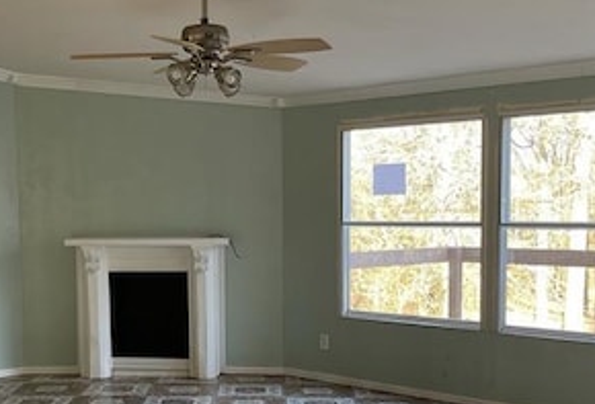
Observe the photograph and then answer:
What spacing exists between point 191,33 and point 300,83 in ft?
8.59

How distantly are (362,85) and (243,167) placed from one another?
1207mm

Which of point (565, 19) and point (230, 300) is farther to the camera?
point (230, 300)

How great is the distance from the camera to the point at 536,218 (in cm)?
582

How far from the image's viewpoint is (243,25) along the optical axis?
15.3ft

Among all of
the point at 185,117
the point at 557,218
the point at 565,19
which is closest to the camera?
the point at 565,19

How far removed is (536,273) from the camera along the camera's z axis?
5853 mm

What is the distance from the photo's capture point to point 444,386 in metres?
6.15

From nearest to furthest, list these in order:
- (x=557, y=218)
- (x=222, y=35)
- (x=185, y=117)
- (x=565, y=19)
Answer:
(x=222, y=35)
(x=565, y=19)
(x=557, y=218)
(x=185, y=117)

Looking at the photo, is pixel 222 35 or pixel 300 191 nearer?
pixel 222 35

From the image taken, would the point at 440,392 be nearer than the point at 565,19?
No

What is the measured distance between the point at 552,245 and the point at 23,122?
13.3 feet

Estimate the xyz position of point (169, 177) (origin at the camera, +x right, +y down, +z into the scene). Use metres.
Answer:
(-1.07, -0.20, 6.75)

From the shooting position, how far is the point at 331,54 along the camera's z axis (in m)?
5.30

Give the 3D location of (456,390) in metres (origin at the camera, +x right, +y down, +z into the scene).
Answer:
(1.13, 1.37, 6.10)

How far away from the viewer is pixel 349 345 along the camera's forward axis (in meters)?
6.60

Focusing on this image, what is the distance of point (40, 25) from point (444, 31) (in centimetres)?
234

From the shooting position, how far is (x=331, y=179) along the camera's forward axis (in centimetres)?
668

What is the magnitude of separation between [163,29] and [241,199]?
90.0 inches

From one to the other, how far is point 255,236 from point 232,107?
1.09 m

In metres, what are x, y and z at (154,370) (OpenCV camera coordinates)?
(-1.18, 1.39, 6.66)

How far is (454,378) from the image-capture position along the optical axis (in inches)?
240

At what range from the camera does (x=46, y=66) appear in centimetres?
606
